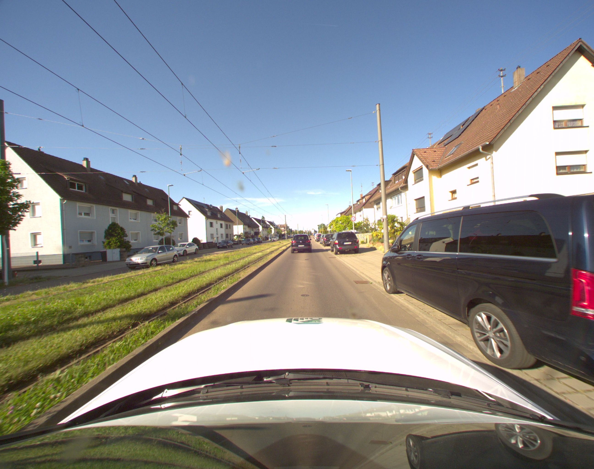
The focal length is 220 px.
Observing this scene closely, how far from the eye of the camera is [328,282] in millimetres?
7379

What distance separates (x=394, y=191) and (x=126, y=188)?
3779 cm

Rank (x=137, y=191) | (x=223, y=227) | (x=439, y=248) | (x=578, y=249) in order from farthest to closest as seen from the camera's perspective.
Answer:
(x=223, y=227) → (x=137, y=191) → (x=439, y=248) → (x=578, y=249)

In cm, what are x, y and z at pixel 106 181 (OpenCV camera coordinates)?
(-2627, -691, 3004)

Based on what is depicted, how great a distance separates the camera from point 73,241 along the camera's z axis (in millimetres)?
22047

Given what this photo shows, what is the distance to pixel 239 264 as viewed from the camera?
1189 centimetres

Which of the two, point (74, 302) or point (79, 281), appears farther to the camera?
point (79, 281)

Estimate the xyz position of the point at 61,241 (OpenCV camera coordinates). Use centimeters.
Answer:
(-2268, 79, 2106)

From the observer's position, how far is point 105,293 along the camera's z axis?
20.4 ft

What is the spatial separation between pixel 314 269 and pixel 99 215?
1092 inches

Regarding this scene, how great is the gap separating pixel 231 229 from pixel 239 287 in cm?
6435

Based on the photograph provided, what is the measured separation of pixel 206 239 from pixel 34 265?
30.2 m

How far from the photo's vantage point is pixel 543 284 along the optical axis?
6.58 ft

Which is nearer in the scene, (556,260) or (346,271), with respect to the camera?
(556,260)

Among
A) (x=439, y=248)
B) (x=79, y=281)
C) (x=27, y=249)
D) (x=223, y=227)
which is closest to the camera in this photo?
(x=439, y=248)

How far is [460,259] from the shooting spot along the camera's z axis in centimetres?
298

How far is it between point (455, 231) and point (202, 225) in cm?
5374

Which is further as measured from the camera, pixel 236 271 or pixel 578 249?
pixel 236 271

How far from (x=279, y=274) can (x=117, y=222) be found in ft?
93.1

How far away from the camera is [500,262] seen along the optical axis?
93.9 inches

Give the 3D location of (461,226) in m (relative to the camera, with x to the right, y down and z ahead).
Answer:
(2.22, -0.09, 3.08)

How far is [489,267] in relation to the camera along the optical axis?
2.53m

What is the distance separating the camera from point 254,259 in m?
14.7
